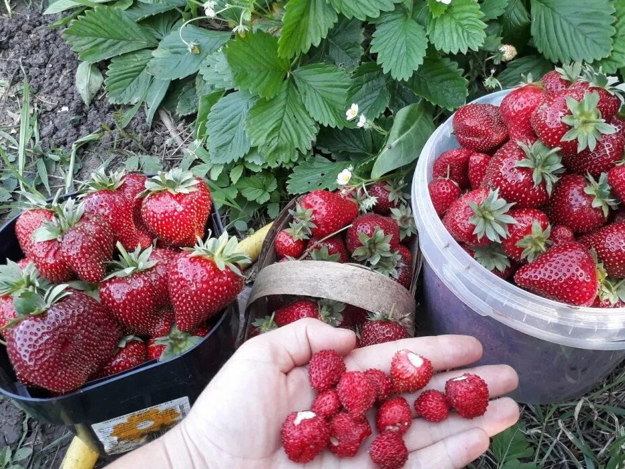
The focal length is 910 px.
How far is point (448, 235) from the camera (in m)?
0.548
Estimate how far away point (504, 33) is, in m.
0.689
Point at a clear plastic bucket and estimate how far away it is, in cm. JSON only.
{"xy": [542, 321], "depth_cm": 52.4}
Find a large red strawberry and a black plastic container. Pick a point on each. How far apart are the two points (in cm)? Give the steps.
Large red strawberry: pixel (61, 339), depth ≈ 50.6 cm
Black plastic container: pixel (114, 395), depth ≈ 53.0 cm
Offset in the image plane ≈ 4.4 cm
Depth offset = 53.0 − 50.6 = 2.4 cm
Distance = √(offset in the image plane² + depth offset²) = √(4.4² + 2.4²) = 5.0 cm
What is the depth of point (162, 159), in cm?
77.0
